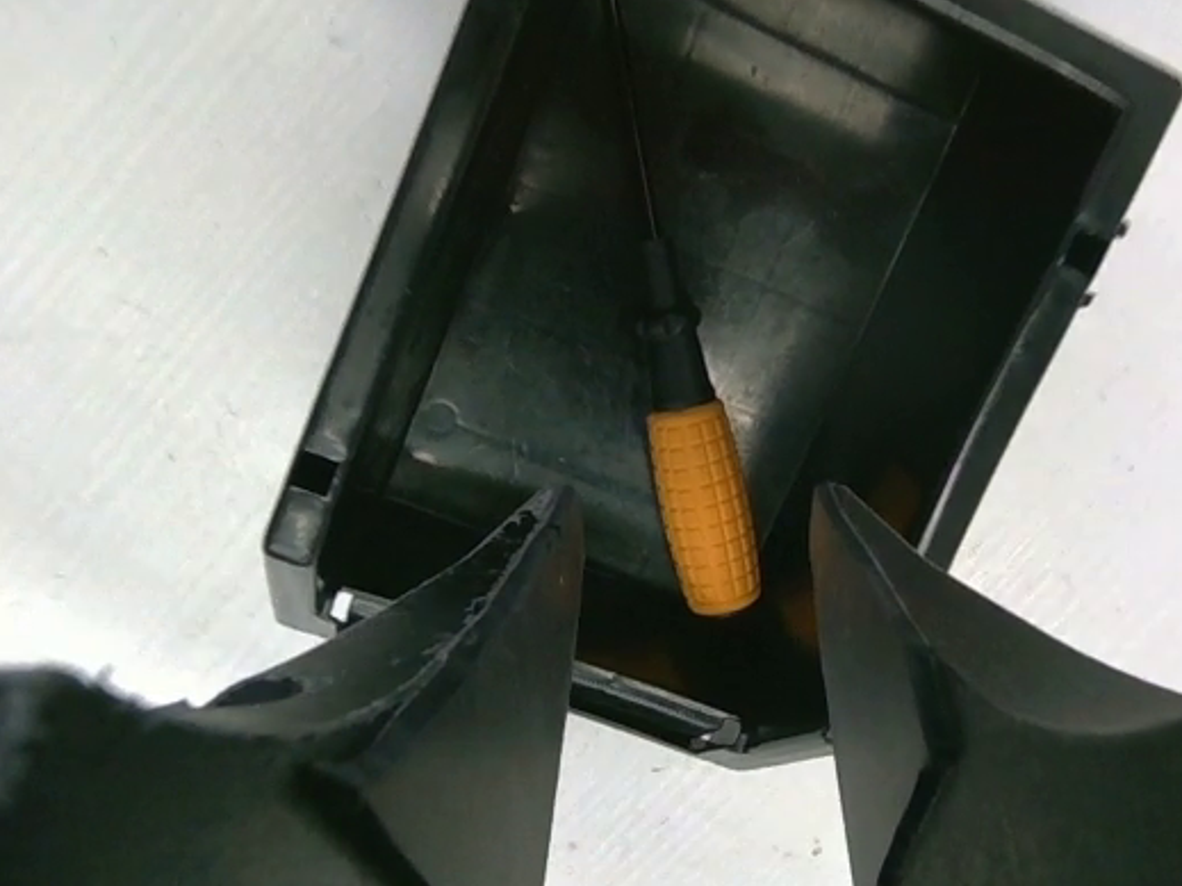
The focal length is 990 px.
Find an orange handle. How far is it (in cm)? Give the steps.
Location: (695, 458)
Edges: (684, 411), (728, 614)
Size in the image = sqrt((728 - 684)^2 + (614 - 411)^2) = 208 px
Actual size ≈ 5.2 cm
Depth = focal length * actual size / size in the image = 990 * 5.2 / 208 = 24.8 cm
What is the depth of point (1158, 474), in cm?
27.9
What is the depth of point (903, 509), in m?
0.198
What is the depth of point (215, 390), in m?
0.241
